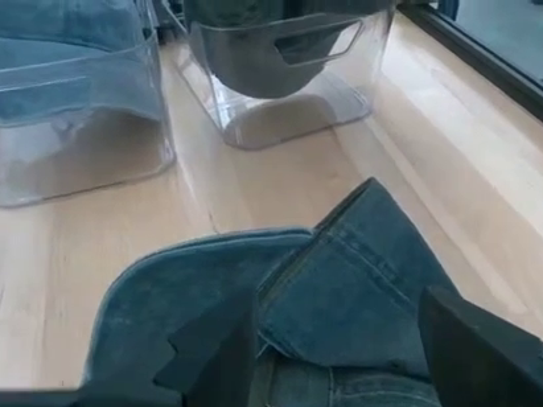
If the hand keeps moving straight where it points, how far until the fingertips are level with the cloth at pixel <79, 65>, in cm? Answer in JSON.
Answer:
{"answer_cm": 18.8}
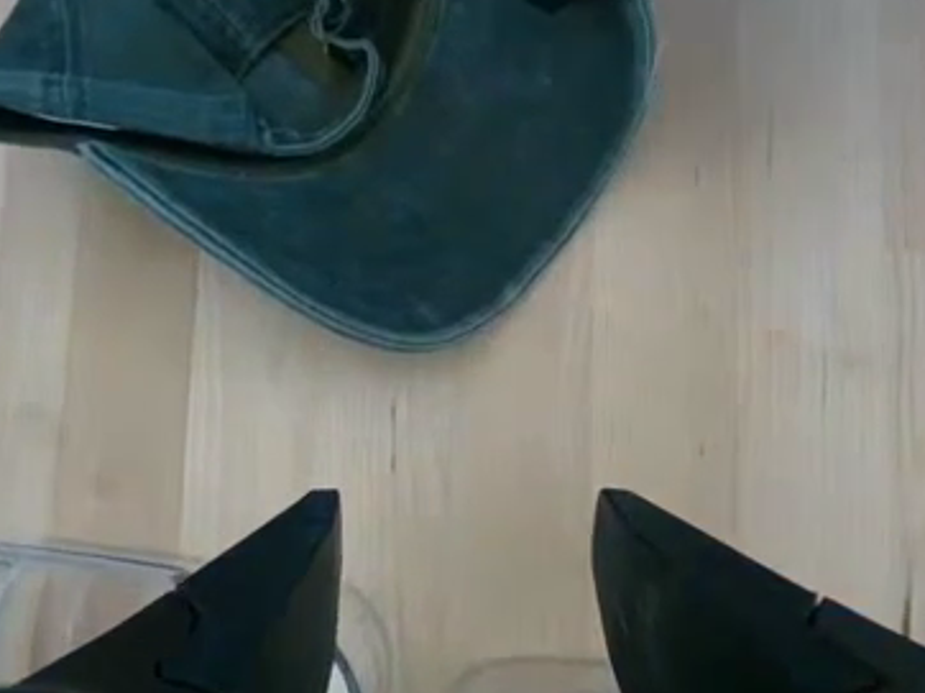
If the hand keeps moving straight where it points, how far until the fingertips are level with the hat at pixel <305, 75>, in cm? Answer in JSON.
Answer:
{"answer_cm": 19.8}
